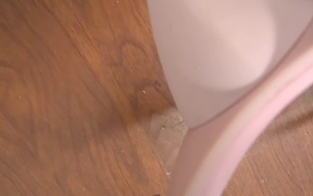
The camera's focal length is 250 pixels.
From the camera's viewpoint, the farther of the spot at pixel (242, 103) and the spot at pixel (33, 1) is the spot at pixel (33, 1).
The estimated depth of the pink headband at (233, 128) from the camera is 6 cm.
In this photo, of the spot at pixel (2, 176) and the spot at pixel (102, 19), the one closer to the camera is the spot at pixel (102, 19).
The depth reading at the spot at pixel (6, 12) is 17 cm.
